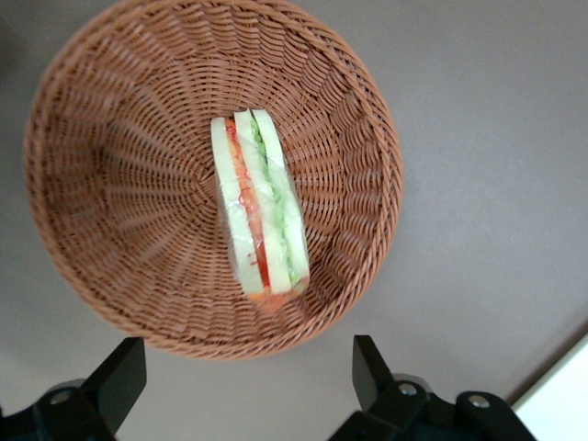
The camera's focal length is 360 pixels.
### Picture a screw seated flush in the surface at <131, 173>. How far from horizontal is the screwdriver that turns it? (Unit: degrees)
86 degrees

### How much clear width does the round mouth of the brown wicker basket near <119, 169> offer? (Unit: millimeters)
275mm

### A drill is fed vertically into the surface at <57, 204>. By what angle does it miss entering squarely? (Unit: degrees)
60 degrees

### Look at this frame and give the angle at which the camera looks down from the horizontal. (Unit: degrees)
78 degrees

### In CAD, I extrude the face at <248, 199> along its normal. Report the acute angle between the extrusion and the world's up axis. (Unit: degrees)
36 degrees

